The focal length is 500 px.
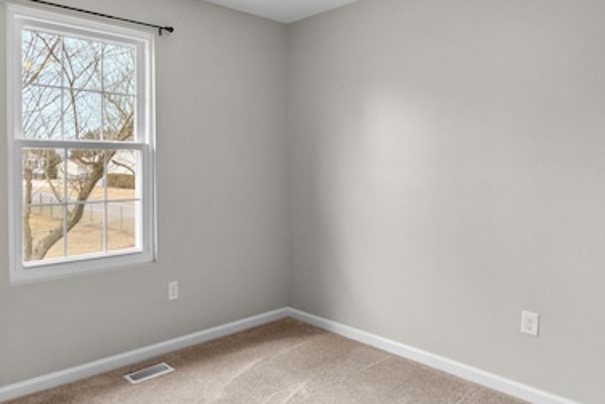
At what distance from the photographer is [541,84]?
2.89 metres

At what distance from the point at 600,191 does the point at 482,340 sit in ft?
3.50

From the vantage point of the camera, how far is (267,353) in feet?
11.4

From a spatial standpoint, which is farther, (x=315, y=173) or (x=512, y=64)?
(x=315, y=173)

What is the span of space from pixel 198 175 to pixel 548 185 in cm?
213

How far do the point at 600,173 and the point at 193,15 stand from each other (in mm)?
2617

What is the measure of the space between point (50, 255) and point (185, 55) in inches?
64.1

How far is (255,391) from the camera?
291cm

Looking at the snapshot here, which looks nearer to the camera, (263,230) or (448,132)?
(448,132)

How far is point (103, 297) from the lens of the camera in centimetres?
302

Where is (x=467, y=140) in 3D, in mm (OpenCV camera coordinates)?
(968, -381, 3194)

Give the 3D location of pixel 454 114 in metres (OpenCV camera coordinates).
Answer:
(0.91, -0.55, 3.24)

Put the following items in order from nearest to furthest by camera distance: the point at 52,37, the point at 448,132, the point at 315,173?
the point at 52,37 → the point at 448,132 → the point at 315,173

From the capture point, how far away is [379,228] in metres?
3.66

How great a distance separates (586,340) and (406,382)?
95cm

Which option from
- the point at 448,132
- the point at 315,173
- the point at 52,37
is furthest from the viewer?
the point at 315,173

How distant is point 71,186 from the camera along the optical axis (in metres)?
2.89

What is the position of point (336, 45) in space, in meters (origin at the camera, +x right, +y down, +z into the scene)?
(0.24, -1.19, 3.80)

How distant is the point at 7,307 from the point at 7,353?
0.25 meters

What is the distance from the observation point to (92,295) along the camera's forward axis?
2961 millimetres

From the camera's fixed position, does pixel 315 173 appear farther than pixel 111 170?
Yes

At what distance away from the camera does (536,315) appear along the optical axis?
9.88ft

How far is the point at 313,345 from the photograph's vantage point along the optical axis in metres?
3.66
